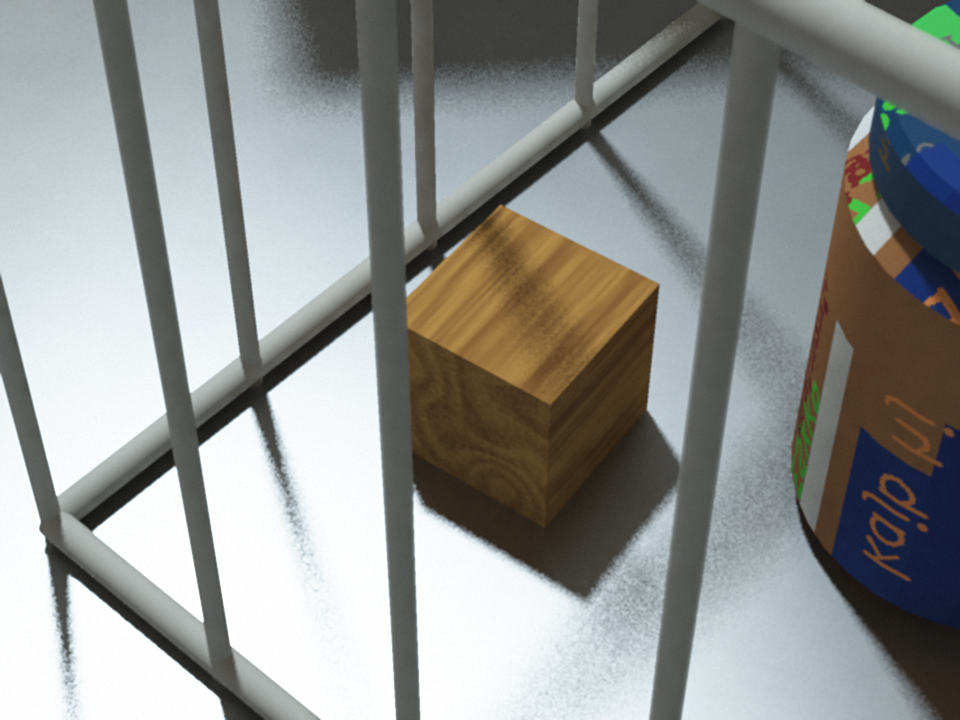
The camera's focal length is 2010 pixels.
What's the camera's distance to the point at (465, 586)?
38.1cm
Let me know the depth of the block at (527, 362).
36.9cm
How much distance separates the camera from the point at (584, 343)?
37.2cm
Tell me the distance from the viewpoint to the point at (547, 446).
37.2cm
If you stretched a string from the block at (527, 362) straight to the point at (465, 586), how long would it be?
4.6cm
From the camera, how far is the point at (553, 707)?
36.4cm
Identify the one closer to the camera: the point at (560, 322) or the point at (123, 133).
the point at (123, 133)
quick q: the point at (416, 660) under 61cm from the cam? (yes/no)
yes
